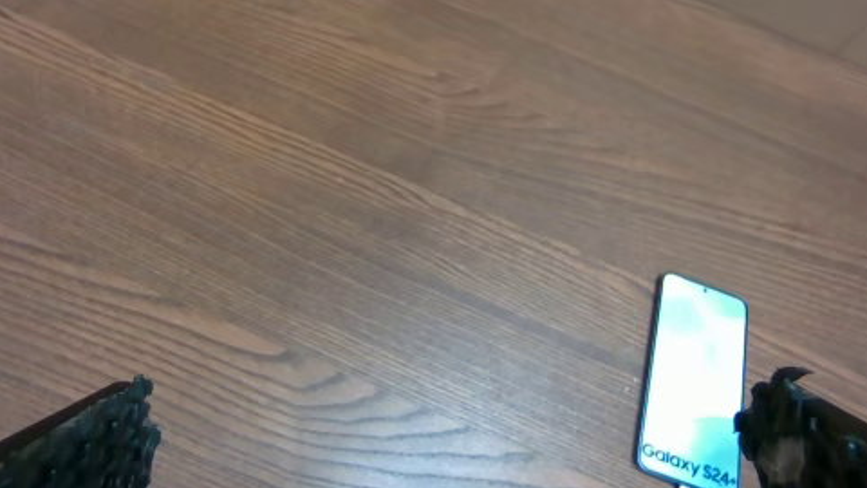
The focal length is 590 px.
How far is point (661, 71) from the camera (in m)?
0.60
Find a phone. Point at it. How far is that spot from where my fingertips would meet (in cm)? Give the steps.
Where the fingertips would meet: pixel (427, 417), depth: about 9.5 cm
Phone: pixel (694, 387), depth: about 43.7 cm
Forward = object depth - fingertip depth = 43.7 - 9.5 = 34.2 cm
Right of the fingertips: about 19.6 cm
Down from the fingertips: about 10.0 cm
Distance = sqrt(forward^2 + right^2 + down^2) = sqrt(34.2^2 + 19.6^2 + 10.0^2) = 40.7 cm
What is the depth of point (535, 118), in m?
0.54
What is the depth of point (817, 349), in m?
0.48
